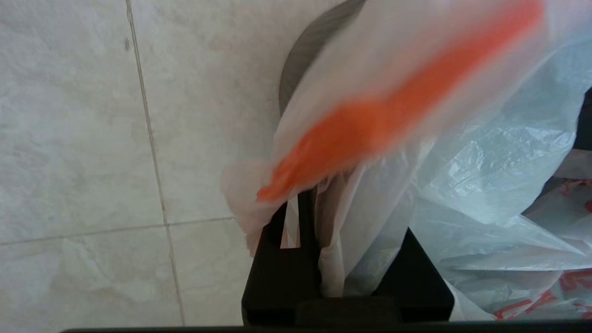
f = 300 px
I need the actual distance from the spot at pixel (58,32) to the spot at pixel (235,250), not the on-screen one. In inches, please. About 11.2 inches.
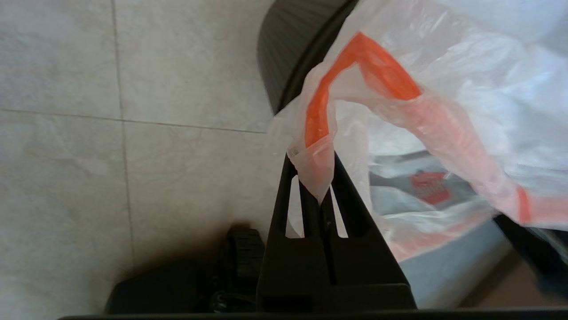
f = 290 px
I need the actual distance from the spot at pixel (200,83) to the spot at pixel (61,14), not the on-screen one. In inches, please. About 7.0 inches.
